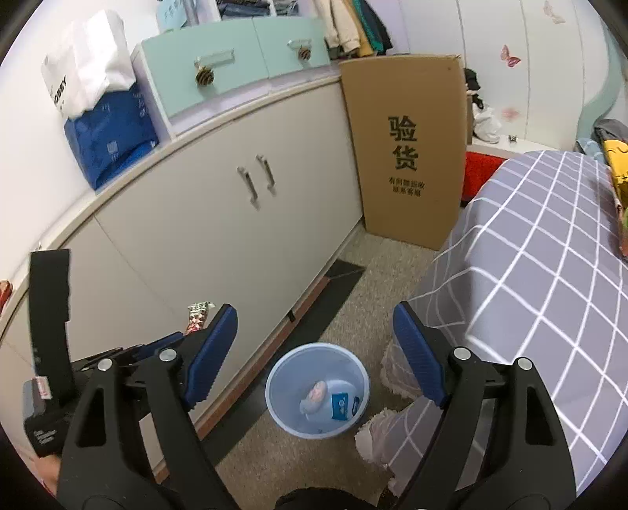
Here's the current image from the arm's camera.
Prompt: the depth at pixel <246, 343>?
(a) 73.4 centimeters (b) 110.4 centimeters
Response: (a) 73.4 centimeters

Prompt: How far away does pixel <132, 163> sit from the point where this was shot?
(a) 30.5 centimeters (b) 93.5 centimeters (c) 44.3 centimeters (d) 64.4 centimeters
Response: (c) 44.3 centimeters

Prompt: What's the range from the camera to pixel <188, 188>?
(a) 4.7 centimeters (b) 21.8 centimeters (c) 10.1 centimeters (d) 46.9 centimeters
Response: (d) 46.9 centimeters

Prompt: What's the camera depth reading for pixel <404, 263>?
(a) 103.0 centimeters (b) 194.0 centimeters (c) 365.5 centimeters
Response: (a) 103.0 centimeters

